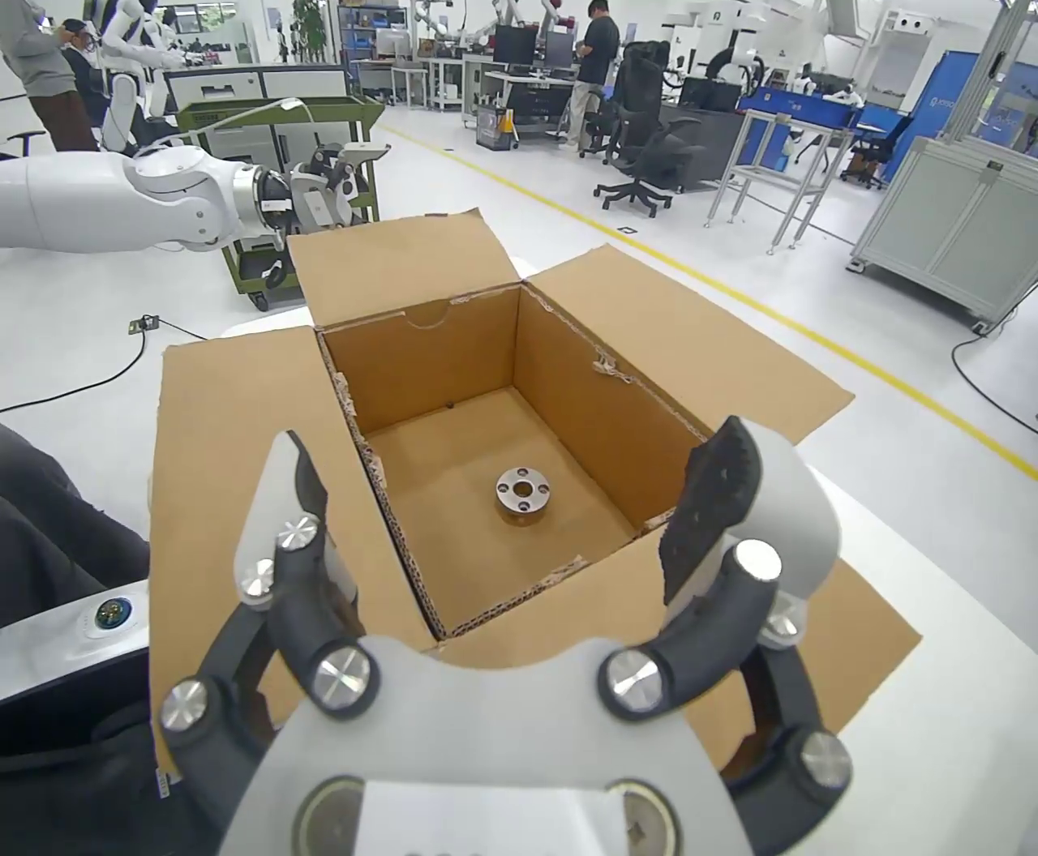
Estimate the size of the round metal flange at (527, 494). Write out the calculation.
Physical span ≈ 5.5 cm
Endpoints: (495, 494), (550, 494)
Apparent span = 550 - 495 = 55 px
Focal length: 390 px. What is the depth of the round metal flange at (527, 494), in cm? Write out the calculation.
Depth = focal length × physical span / apparent span = 390 × 5.5 / 55 = 39.0 cm
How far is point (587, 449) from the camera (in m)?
0.43
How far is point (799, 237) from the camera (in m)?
2.73
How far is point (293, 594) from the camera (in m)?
0.07
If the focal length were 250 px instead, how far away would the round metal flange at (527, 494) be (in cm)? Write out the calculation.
Depth = focal length × physical span / apparent span = 250 × 5.5 / 55 = 25.0 cm
